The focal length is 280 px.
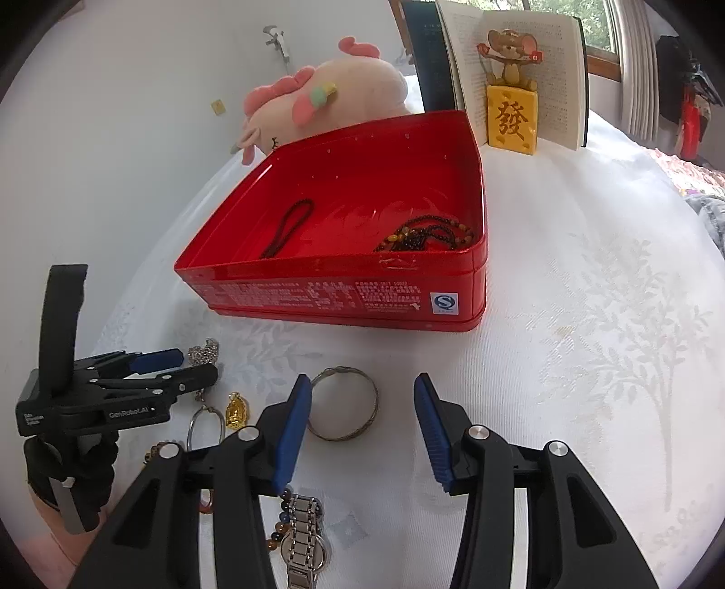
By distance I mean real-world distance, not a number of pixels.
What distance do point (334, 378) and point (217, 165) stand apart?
1.528 m

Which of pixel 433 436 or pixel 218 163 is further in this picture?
pixel 218 163

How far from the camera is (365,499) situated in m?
0.125

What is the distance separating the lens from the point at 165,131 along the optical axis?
2.847 ft

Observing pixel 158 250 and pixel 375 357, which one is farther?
pixel 158 250

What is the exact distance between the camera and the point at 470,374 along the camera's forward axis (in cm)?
14.9

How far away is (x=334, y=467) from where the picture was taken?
0.462 ft

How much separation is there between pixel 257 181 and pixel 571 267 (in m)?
0.338

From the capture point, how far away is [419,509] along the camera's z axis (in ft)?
0.373

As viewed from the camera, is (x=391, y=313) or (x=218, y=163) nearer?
(x=391, y=313)

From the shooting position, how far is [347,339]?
0.190m

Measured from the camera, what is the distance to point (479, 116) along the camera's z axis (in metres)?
0.266

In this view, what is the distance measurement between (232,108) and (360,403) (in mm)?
1760

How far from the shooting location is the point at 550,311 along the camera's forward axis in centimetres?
15.1

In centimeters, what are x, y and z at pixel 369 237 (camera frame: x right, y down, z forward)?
(0.7, -6.5, 24.7)

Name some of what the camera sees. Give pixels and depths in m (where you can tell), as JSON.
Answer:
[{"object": "gold pendant", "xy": [236, 410], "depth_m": 0.176}, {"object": "open red tin", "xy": [344, 295], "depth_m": 0.165}, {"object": "dark bead strand", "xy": [426, 236]}, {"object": "metal bangle", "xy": [342, 410]}, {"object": "pink plush toy", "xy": [326, 99], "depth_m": 0.320}, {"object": "steel watch", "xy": [303, 539], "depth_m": 0.111}]

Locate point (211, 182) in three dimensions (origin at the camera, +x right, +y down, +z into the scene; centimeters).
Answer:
(-39.0, -32.9, 59.3)

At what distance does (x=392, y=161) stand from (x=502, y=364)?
0.269m
